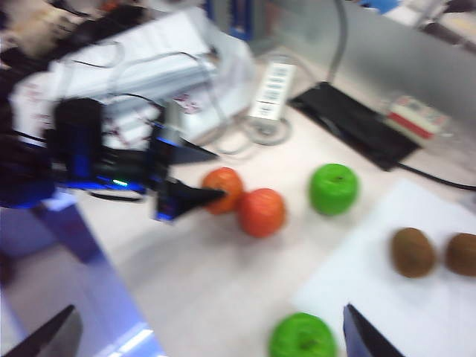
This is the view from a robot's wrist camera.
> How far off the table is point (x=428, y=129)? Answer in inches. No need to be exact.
Relative to the table, the height of point (x=428, y=129) is 2 inches.
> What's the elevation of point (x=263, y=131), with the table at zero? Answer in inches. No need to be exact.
Point (x=263, y=131) is 0 inches above the table.
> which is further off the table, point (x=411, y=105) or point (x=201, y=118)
Of point (x=411, y=105) and point (x=201, y=118), point (x=411, y=105) is higher.
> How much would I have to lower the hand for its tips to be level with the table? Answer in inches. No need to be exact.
To bring its tips level with the table, the hand must descend 15 inches.
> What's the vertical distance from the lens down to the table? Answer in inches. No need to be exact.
The lens's height over the table is 19 inches.
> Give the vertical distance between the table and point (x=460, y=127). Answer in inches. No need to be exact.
Relative to the table, the height of point (x=460, y=127) is 2 inches.
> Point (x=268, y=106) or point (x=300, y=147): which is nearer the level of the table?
Of point (x=268, y=106) and point (x=300, y=147), point (x=300, y=147) is lower.
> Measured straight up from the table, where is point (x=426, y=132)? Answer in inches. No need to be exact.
Measured up from the table, point (x=426, y=132) is at 2 inches.
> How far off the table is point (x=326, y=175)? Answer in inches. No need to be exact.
Measured up from the table, point (x=326, y=175) is at 3 inches.
